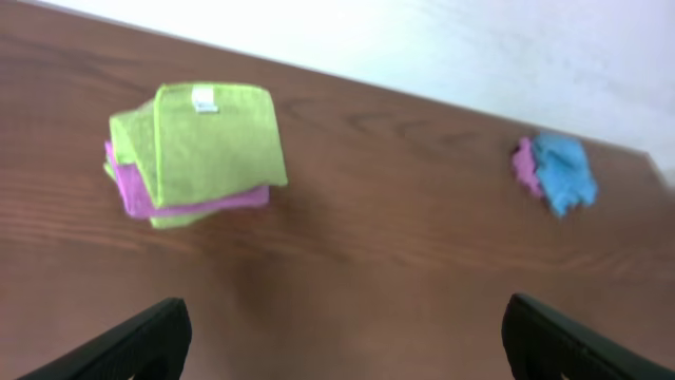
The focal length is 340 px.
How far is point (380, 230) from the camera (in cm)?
49.2
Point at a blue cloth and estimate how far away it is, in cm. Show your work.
Location: (563, 170)
Endpoints: (548, 134), (577, 204)
Size in pixels = √((577 - 548)² + (204 - 134)²) = 76 px
Physical size ≈ 15.0 cm
Distance from the camera = focal length · physical size / size in pixels = 340 · 15.0 / 76 = 67.1 cm
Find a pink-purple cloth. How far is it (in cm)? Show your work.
Location: (523, 157)
Endpoints: (519, 141), (530, 193)
Size in pixels = √((530 - 519)² + (193 - 141)²) = 53 px
Physical size ≈ 10.7 cm
Distance from the camera = focal length · physical size / size in pixels = 340 · 10.7 / 53 = 68.6 cm
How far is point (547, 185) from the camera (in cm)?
63.9
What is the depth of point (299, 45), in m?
0.596
